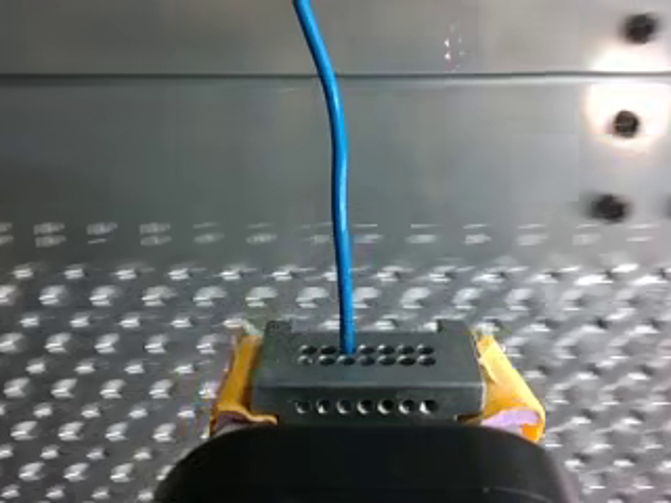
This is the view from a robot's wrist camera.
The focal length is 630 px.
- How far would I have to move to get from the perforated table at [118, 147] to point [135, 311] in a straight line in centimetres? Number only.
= 6.3
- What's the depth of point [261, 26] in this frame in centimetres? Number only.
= 21.6
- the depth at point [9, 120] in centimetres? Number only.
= 23.0
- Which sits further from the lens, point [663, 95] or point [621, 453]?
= point [621, 453]
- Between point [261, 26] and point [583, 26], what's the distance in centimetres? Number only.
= 10.7
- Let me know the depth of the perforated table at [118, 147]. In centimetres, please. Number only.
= 23.1
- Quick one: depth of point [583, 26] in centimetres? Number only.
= 20.9
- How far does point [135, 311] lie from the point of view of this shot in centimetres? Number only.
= 24.9
